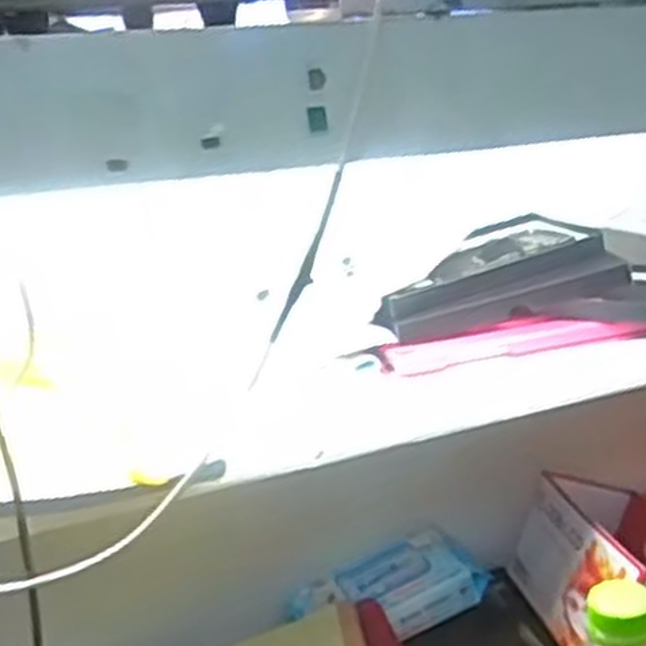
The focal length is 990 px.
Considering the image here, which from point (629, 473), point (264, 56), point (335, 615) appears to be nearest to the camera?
point (264, 56)

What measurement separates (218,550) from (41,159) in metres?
0.455

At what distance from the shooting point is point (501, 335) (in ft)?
2.258

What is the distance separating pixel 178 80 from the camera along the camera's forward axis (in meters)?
0.396

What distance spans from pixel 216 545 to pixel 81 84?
47.0 cm

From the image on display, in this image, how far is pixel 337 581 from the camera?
0.786 metres

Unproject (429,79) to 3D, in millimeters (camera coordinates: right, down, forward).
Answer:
(48, -109, 438)

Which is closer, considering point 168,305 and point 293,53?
point 293,53

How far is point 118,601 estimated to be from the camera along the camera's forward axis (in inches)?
29.49

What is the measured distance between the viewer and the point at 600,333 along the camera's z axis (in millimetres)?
678

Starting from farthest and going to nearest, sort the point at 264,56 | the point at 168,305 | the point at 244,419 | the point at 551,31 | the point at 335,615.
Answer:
the point at 335,615, the point at 168,305, the point at 244,419, the point at 551,31, the point at 264,56

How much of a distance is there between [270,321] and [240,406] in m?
0.064

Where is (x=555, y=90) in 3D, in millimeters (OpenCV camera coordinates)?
(113, -113, 470)

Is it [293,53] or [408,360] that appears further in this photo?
[408,360]

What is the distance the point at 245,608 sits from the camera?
0.777m

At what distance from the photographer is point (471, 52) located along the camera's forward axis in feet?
1.455

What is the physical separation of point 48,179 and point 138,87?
0.049 metres

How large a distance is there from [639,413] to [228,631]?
0.450 metres

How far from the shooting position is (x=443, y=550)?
2.624ft

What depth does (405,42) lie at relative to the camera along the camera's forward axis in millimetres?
422

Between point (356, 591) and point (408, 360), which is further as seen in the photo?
point (356, 591)

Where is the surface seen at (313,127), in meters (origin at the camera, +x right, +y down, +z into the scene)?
(-0.003, -0.082, 0.416)

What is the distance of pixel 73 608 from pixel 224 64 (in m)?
0.477
